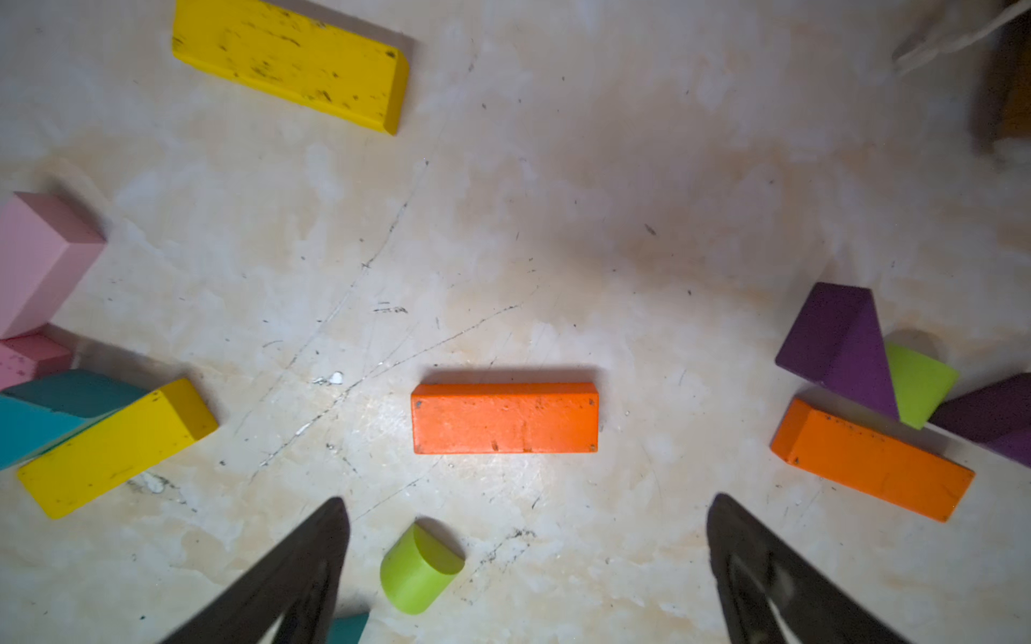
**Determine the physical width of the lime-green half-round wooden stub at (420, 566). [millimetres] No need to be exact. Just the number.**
34

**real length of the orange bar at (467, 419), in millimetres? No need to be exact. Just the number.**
89

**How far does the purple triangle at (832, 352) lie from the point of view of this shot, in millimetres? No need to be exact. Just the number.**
162

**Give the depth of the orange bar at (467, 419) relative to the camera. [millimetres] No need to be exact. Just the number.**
175

